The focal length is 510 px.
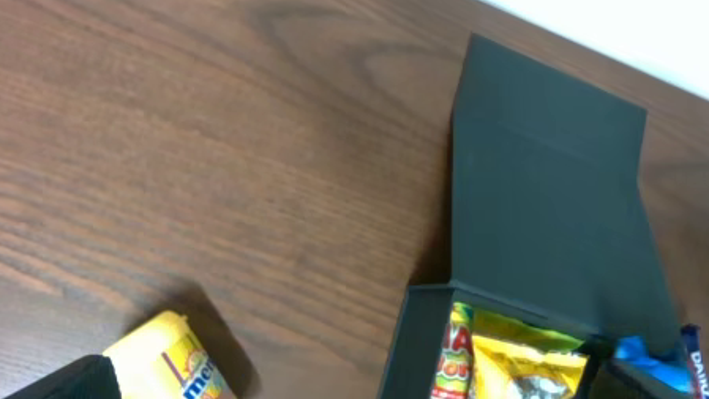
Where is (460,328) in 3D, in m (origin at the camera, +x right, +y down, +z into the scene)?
(0.077, 0.094, 0.373)

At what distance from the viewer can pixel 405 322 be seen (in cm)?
40.5

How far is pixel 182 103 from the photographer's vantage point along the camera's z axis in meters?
0.40

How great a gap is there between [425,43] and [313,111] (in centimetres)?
12.5

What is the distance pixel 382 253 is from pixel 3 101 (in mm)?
303

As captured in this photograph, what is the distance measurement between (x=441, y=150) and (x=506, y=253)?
0.11 meters

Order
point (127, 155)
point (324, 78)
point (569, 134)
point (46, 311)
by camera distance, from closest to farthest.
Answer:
point (46, 311), point (127, 155), point (324, 78), point (569, 134)

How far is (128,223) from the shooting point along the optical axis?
0.37m

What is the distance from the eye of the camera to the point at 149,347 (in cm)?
31.3

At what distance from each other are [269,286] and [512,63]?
30.3cm

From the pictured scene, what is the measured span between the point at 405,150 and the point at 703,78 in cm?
33.6

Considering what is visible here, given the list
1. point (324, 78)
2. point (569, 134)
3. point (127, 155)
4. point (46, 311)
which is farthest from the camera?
point (569, 134)

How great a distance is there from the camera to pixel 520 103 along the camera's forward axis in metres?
0.48

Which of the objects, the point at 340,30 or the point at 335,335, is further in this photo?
the point at 340,30

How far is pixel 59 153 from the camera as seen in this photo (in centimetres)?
36.8

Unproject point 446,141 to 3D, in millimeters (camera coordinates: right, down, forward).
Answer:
(80, -51, 452)

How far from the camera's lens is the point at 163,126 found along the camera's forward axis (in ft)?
1.28

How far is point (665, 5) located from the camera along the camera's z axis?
45.4 centimetres

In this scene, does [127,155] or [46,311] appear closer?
[46,311]

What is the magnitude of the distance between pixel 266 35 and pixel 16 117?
19.6 cm

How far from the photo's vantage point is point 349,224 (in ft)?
1.36

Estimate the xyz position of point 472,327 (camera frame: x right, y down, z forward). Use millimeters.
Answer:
(87, 94, 379)

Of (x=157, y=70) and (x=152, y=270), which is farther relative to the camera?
(x=157, y=70)
